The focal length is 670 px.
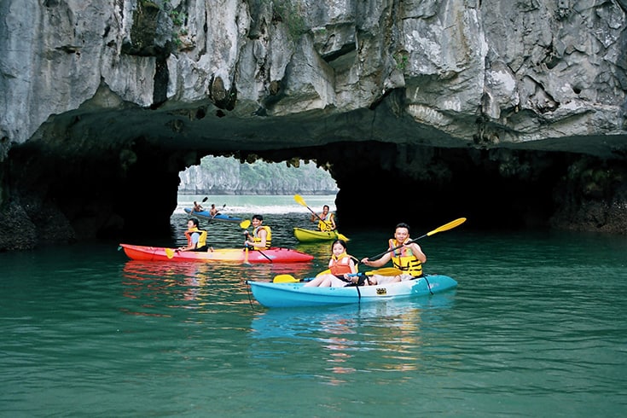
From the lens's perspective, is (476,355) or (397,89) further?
(397,89)

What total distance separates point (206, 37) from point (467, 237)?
10.8 meters

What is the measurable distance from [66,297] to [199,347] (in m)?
3.94

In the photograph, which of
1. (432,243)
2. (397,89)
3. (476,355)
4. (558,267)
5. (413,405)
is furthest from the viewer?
(432,243)

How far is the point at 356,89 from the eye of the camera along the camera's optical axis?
16.0 meters

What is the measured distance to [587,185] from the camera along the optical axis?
2198 centimetres

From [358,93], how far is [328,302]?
7960 millimetres

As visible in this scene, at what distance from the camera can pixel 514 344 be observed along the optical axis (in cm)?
712

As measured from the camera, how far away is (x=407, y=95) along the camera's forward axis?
1614 centimetres

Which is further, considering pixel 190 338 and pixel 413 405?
pixel 190 338

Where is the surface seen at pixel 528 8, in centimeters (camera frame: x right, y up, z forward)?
(536, 499, 1664)

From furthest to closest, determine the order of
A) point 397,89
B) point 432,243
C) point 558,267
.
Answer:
1. point 432,243
2. point 397,89
3. point 558,267

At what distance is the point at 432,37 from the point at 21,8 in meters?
8.79

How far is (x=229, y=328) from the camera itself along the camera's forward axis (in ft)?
25.7

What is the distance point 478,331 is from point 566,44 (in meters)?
11.6

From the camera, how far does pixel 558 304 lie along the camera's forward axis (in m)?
9.51

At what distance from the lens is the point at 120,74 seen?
44.3ft

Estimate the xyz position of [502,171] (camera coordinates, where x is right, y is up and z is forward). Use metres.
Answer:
(7.03, 1.38, 24.88)

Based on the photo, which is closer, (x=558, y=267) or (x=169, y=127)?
(x=558, y=267)

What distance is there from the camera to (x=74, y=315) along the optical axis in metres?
8.58

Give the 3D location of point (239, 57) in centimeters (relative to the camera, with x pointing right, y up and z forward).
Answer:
(-163, 332, 1461)

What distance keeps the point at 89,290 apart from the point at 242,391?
593 centimetres

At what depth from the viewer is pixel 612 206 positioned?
2177cm
